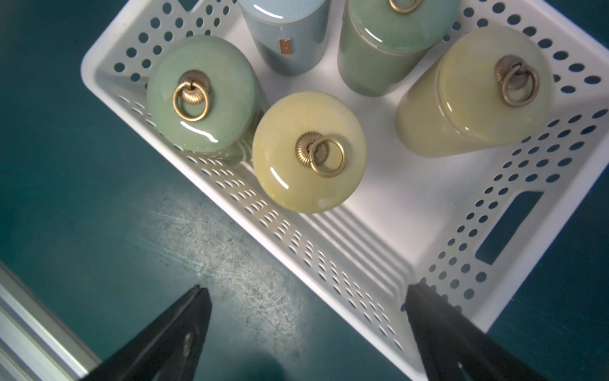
Would nudging the camera rightward bring the basket located at column 411, row 230 closer to the middle of the view?
yes
If air were blown at the basket located at column 411, row 230 from the photo's middle outward, which way would the basket located at column 411, row 230 be pushed, right or left?
right
Of the left or right border of the picture, which does the green canister located at column 208, row 103 sit away from?
right
As a diptych made by cutting this image in two, which panel omits the green canister located at column 208, row 103, left or right?
right
